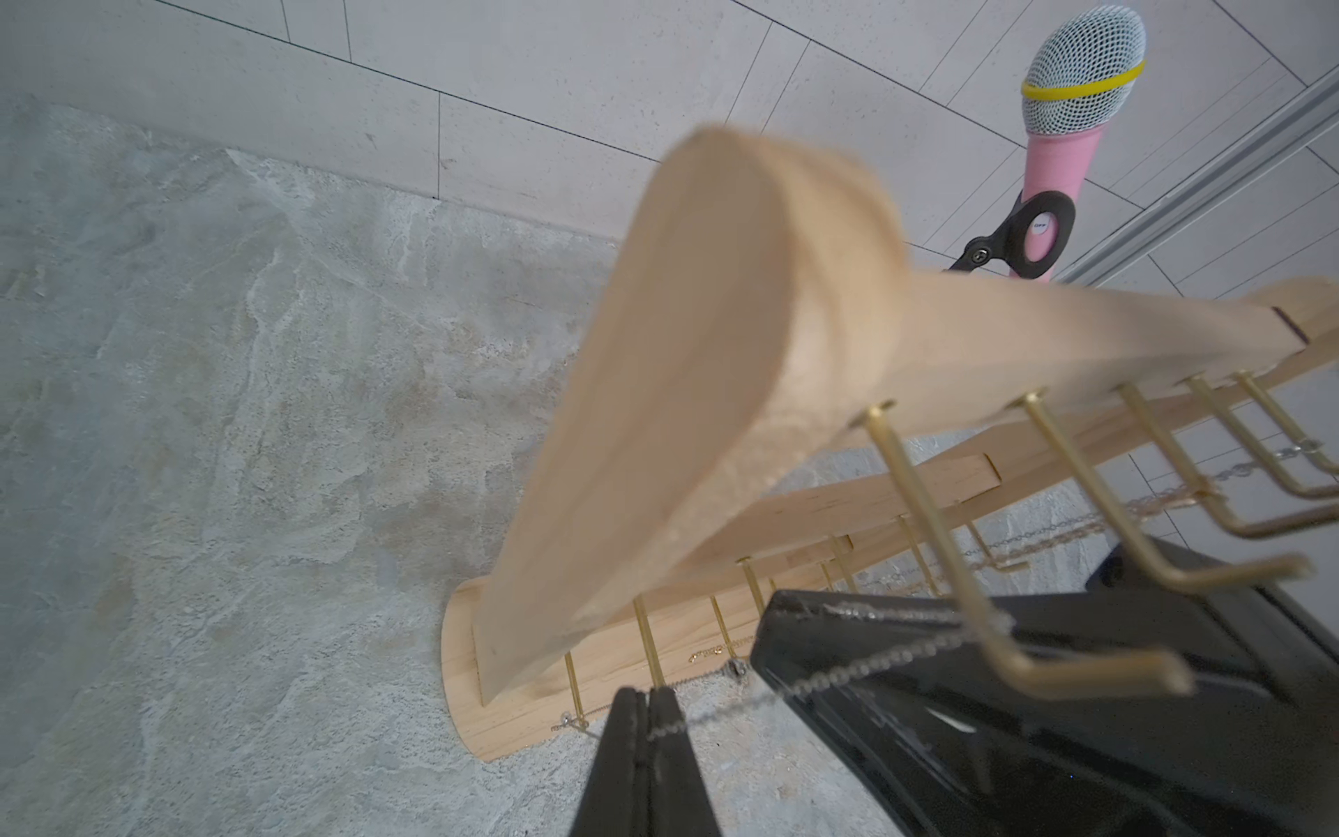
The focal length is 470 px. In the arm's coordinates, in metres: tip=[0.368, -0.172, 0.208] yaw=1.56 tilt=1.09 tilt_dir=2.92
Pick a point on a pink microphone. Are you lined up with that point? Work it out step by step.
Pink microphone: pixel (1085, 68)
Spot straight below the gripper: (515, 741)
Gap right in the image ~ 0.210 m
Gap up in the image ~ 0.273 m
Image right, in the arm's axes = (cos(yaw), sin(yaw)) = (cos(1.56), sin(1.56)) = (0.011, 1.000)
Image up, in the arm's axes = (-sin(yaw), cos(yaw)) = (-1.000, 0.011)
Move = gap right * image right + gap up * image up = 0.210 * (0.011, 1.000) + 0.273 * (-1.000, 0.011) = (-0.271, 0.213) m
Target = tip + move = (0.368, -0.172) + (-0.271, 0.213) = (0.097, 0.041) m
Distance to move = sqrt((-0.271)**2 + 0.213**2) = 0.345 m
Lined up (within 0.02 m)? 0.345 >= 0.02, so no
